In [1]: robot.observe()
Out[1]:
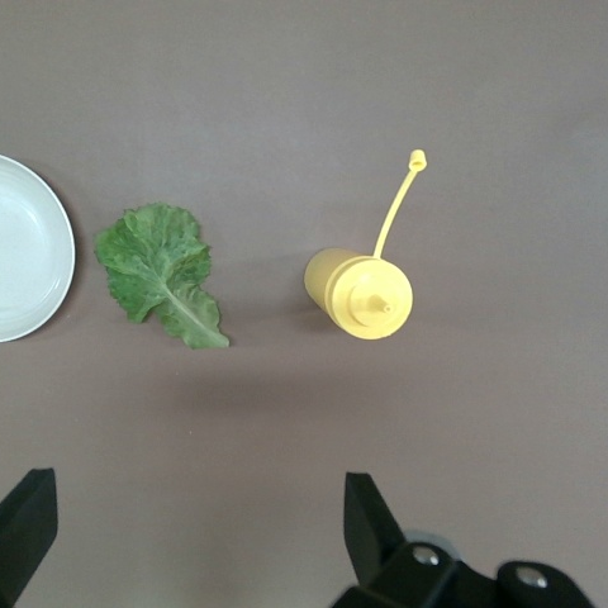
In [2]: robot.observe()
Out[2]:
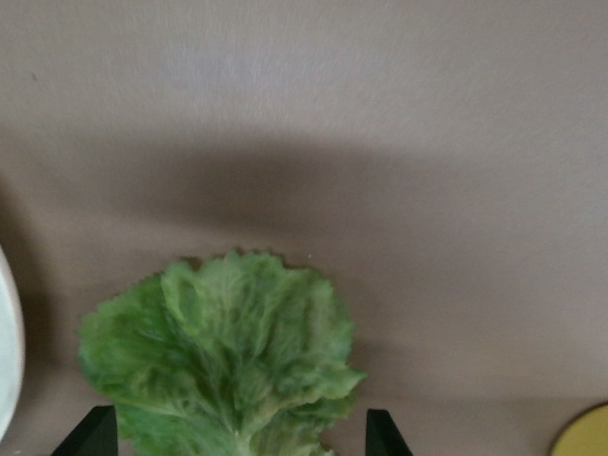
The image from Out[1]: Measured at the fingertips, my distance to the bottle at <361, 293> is 9.2 in.
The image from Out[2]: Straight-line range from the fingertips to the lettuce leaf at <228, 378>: 0.8 in.
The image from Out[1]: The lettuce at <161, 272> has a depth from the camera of 20.2 in.
